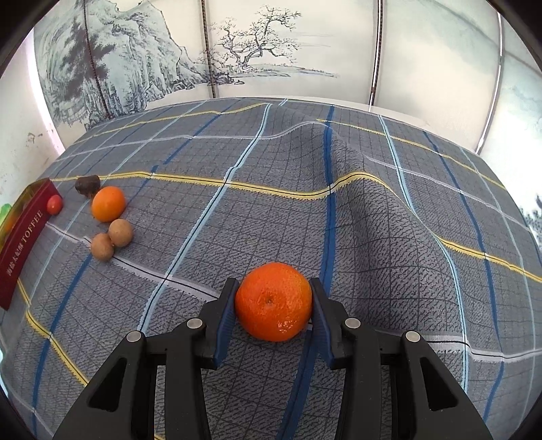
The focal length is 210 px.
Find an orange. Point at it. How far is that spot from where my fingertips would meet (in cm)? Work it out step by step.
Where the fingertips would meet: at (273, 286), depth ≈ 12.9 cm
Orange: at (273, 301), depth ≈ 9.3 cm
Ahead = object depth − fingertip depth = 9.3 − 12.9 = -3.6 cm
Right of the fingertips ≈ 0.0 cm
Down from the fingertips ≈ -0.3 cm
Distance = √(ahead² + right² + down²) = √((-3.6)² + 0.0² + (-0.3)²) = 3.6 cm
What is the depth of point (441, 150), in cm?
26.9
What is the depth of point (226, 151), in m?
0.241
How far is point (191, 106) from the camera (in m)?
0.419
